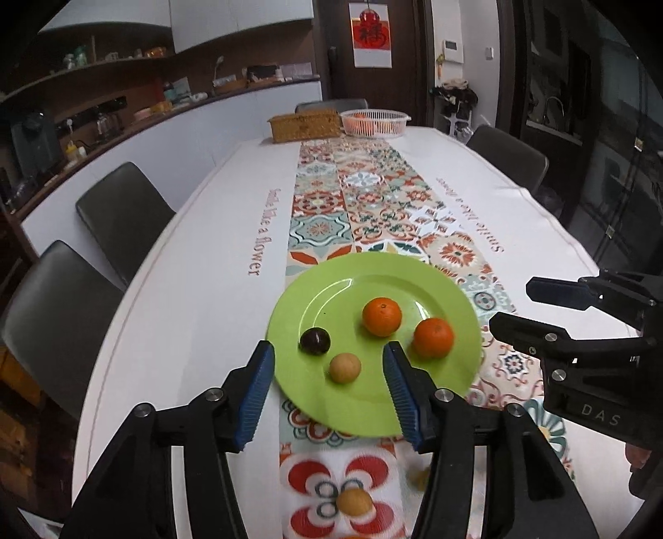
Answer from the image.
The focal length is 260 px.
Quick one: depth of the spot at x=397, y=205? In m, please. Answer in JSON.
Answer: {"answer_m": 0.440}
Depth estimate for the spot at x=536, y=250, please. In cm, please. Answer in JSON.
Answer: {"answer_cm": 33.2}
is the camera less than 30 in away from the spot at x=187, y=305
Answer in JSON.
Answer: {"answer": true}
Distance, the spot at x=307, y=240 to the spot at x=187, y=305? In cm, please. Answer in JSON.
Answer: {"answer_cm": 20.2}
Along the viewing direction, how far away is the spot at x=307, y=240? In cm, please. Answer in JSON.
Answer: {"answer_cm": 38.5}
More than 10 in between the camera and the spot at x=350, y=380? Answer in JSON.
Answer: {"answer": false}
